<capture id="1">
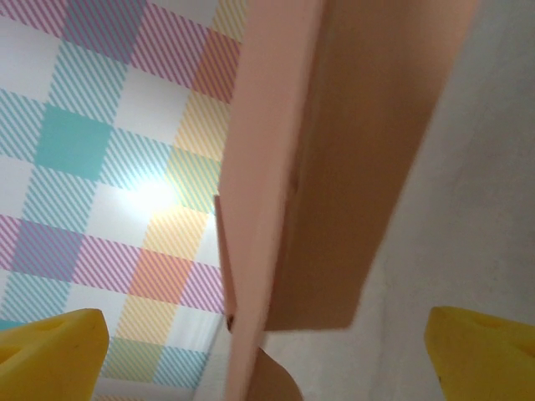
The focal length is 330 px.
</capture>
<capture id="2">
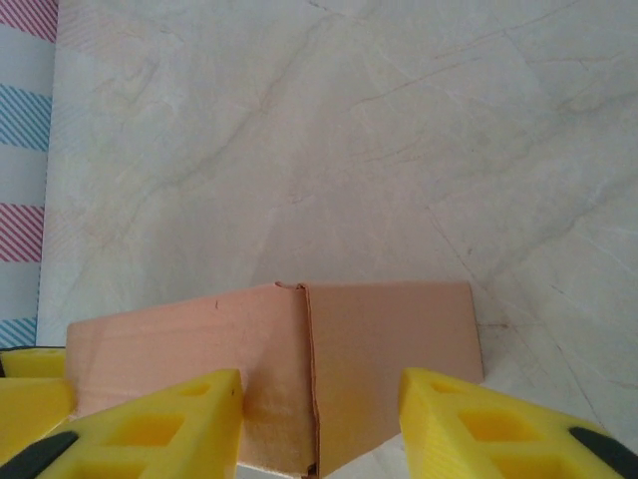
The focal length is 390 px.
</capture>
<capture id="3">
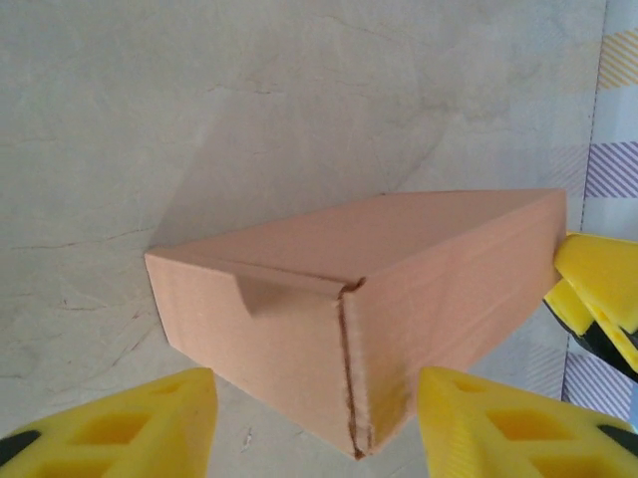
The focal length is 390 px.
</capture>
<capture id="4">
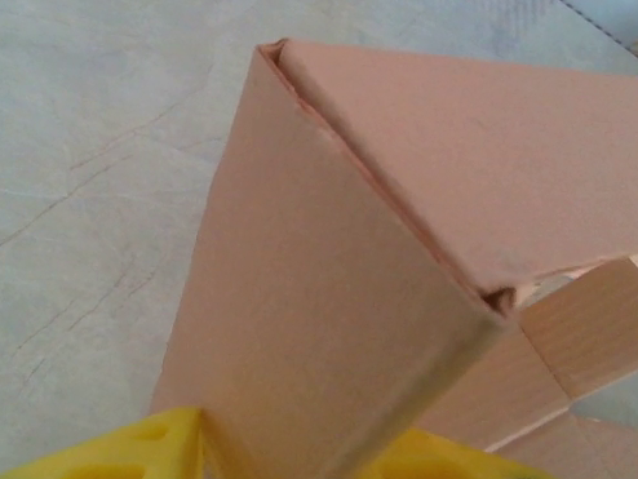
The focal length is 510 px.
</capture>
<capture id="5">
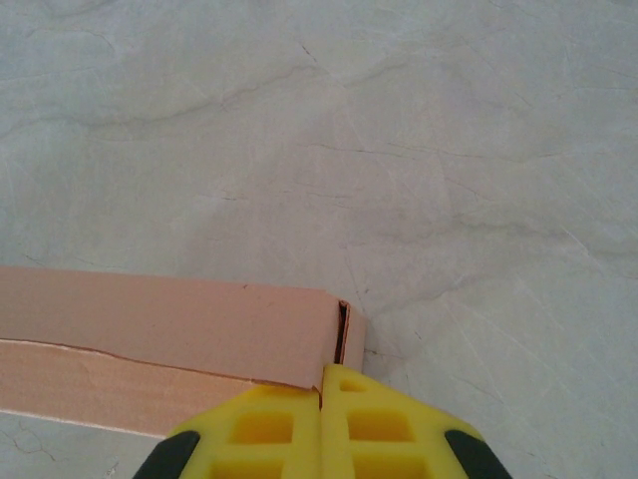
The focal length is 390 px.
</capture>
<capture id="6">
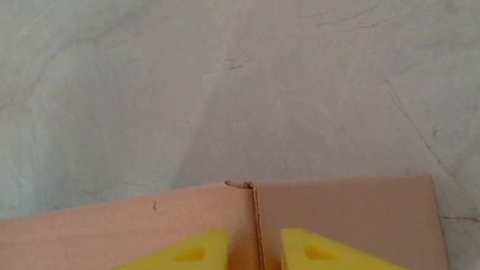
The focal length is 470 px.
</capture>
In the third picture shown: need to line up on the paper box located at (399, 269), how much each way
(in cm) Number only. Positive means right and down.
(2.0, -2.5)
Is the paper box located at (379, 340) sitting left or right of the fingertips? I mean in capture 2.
right
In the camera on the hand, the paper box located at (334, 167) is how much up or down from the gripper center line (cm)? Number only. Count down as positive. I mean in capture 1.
-4.1
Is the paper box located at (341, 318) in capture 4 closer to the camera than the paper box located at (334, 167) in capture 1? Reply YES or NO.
YES
